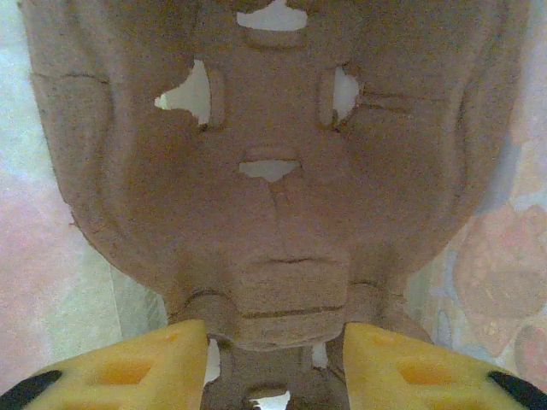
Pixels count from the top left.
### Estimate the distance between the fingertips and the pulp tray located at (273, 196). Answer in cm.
4.4 cm

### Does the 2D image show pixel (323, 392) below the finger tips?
yes

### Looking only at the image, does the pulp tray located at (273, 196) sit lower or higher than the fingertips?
higher

